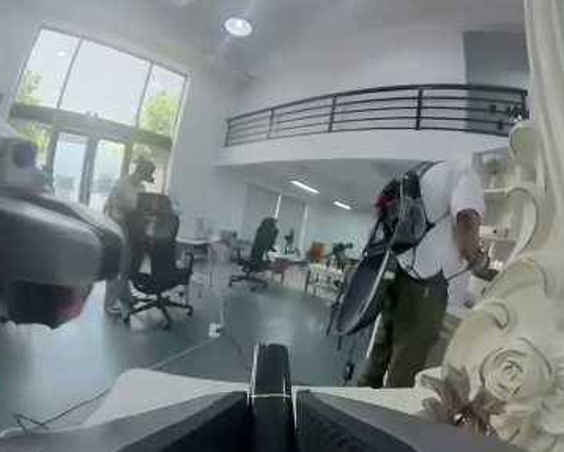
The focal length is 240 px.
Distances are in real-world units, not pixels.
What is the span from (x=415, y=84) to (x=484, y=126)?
3.948 feet

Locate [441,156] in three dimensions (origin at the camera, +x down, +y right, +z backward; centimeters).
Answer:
(-101.1, 214.5, -292.2)

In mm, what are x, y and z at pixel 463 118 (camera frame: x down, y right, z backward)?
(-1608, 2518, -2854)

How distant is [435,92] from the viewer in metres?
3.105

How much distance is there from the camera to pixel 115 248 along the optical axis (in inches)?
3.74

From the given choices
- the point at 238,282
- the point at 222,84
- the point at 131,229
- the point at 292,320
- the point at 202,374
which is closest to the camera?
the point at 202,374

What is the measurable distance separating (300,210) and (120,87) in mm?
4634

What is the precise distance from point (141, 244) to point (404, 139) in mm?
3552

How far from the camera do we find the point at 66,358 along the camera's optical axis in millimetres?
1092

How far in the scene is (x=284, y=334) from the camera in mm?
2190

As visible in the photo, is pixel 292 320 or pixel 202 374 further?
pixel 292 320

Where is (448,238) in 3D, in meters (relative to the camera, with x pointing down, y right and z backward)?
(0.032, 0.727, -0.930)

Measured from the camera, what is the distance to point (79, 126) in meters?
3.610

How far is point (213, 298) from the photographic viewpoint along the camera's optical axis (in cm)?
282.8

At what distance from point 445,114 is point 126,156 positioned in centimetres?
552.7

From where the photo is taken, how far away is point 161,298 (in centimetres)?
207.9

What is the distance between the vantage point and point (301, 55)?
4.538 metres

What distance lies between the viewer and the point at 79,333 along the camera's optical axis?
1408 millimetres

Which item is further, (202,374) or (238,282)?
(238,282)

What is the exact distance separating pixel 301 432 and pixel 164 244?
1.989 meters

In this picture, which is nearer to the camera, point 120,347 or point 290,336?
point 120,347

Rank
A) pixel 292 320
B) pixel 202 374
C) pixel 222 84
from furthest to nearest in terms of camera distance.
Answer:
pixel 222 84
pixel 292 320
pixel 202 374

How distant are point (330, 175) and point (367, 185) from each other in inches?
29.10
